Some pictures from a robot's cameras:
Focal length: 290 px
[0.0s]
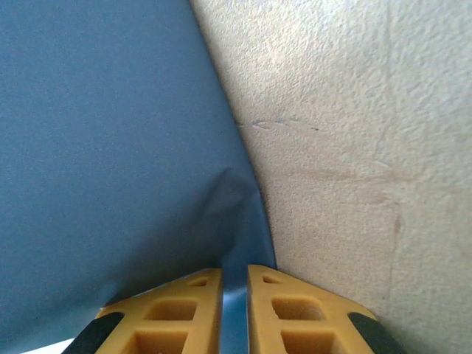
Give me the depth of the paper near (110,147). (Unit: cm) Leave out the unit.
7.2

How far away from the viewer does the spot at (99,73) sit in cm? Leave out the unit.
7.7

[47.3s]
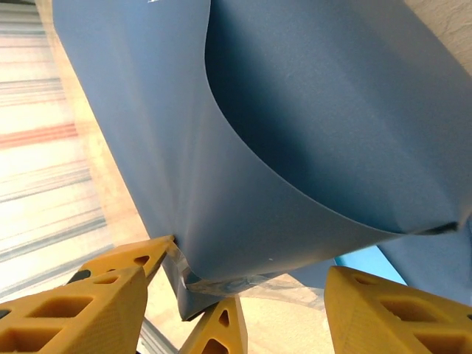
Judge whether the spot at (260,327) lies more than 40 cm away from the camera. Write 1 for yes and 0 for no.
0

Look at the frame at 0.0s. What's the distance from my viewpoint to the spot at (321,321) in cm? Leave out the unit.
6.1

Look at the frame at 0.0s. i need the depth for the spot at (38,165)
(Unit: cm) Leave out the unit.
6.5

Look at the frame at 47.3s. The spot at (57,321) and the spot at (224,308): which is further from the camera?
spot at (224,308)

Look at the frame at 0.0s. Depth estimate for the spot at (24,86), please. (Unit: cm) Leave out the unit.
7.0

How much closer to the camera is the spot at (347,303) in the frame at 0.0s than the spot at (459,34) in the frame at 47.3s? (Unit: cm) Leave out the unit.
2.5

